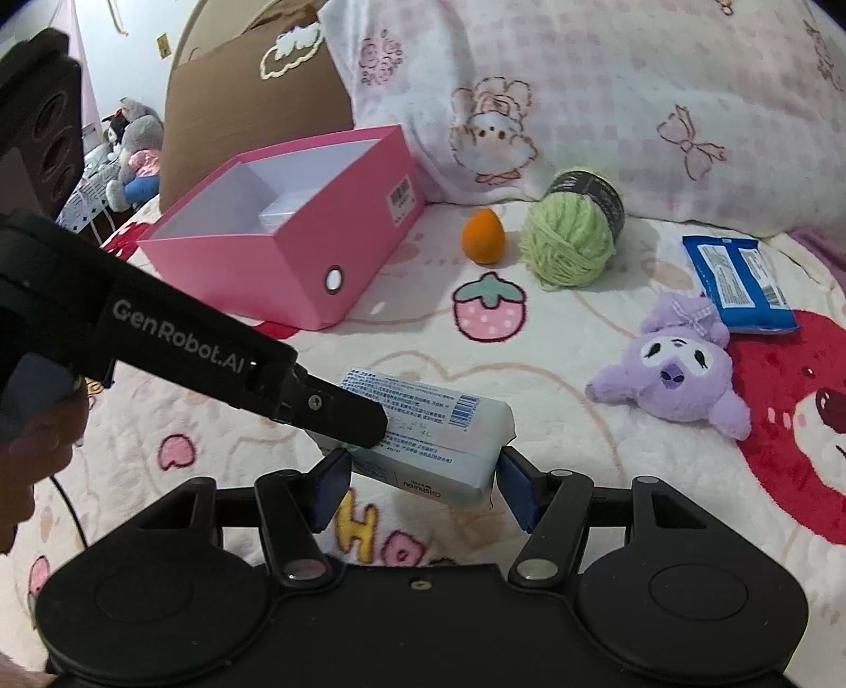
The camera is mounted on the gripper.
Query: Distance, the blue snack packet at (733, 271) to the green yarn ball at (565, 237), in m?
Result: Around 0.14 metres.
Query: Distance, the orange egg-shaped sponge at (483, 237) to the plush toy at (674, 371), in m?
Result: Around 0.18 metres.
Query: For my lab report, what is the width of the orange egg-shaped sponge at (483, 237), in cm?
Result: Around 4 centimetres.
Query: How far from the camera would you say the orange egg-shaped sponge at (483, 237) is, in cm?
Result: Around 30 centimetres.
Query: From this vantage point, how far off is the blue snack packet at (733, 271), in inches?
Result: Around 9 inches.
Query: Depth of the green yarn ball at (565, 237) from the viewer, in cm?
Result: Around 24 centimetres.
